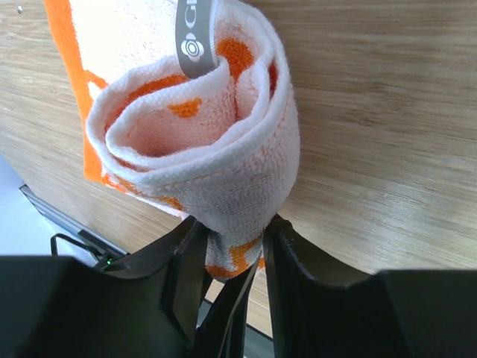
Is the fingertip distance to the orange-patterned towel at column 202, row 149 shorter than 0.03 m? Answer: no
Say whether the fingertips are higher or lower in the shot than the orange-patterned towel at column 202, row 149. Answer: lower
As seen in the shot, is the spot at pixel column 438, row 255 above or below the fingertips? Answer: below
